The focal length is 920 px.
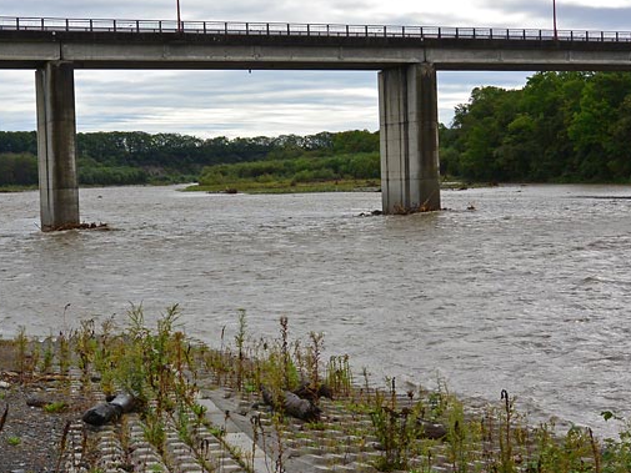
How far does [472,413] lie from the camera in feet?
38.9

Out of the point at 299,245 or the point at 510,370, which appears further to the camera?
the point at 299,245

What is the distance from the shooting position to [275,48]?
6062 centimetres

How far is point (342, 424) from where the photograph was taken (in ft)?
36.6

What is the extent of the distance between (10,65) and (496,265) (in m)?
36.7

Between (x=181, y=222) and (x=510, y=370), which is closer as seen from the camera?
(x=510, y=370)

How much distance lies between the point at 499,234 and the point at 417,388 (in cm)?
3354

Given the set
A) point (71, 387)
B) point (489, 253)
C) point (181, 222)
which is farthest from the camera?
point (181, 222)

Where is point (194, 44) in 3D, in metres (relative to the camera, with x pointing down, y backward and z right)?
(-12.29, -58.40, -7.74)

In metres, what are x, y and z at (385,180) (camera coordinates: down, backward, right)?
(-4.09, -66.67, 5.09)

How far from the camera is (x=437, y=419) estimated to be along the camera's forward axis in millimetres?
11323

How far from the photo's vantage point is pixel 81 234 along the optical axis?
177ft

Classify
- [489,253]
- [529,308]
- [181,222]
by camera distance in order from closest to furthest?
[529,308] < [489,253] < [181,222]

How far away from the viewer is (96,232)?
55429 mm

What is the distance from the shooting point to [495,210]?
230ft

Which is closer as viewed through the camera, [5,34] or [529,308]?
[529,308]

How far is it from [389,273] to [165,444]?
21.3m

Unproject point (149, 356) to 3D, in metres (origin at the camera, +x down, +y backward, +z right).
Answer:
(1.65, -12.67, -2.29)

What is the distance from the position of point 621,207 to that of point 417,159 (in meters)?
15.6

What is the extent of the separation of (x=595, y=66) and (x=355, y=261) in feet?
145

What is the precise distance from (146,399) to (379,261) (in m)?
23.8

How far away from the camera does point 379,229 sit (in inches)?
2071

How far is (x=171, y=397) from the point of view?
11.8 metres
